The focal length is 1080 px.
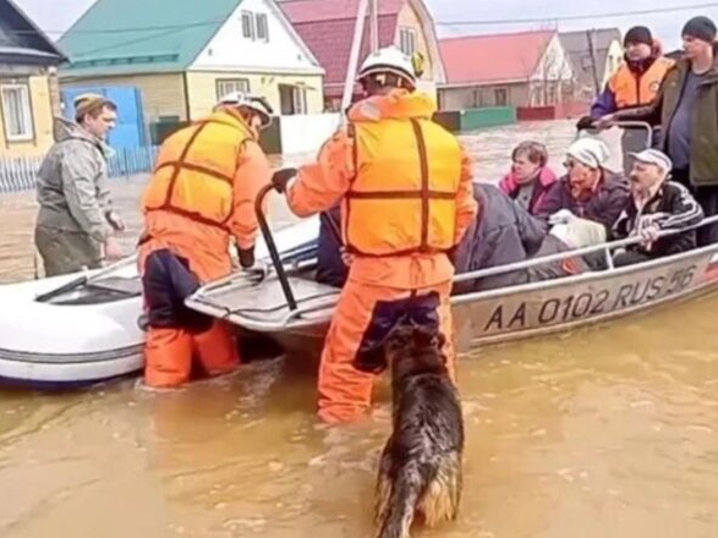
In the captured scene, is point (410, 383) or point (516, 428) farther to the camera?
point (516, 428)

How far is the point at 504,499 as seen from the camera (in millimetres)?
4030

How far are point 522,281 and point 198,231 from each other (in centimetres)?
173

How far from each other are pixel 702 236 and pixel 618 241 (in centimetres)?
98

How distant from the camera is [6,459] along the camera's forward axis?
4.68 metres

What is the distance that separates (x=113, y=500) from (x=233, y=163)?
1.84 meters

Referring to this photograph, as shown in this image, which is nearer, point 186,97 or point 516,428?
point 516,428

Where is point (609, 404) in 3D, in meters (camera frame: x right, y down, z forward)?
(1.19, 0.64, 5.12)

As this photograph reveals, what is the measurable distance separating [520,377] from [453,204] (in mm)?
1413

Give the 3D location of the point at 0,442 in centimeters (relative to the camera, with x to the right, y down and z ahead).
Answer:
(-162, 78, 490)

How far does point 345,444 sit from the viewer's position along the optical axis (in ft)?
15.2

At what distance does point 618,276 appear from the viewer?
19.9 ft

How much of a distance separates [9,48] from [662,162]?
17830 millimetres

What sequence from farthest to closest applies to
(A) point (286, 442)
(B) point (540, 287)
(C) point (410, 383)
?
(B) point (540, 287)
(A) point (286, 442)
(C) point (410, 383)

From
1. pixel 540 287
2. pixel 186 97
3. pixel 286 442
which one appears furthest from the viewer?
pixel 186 97

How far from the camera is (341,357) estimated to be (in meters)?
4.70

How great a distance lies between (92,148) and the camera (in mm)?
6361

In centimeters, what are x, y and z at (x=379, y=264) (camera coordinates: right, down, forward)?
(9, -2, 447)

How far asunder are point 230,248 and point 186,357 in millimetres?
801

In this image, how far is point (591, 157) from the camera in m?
6.55

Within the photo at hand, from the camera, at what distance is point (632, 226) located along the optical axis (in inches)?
256

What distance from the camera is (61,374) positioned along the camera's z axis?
541 centimetres

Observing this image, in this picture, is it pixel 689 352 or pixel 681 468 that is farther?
pixel 689 352
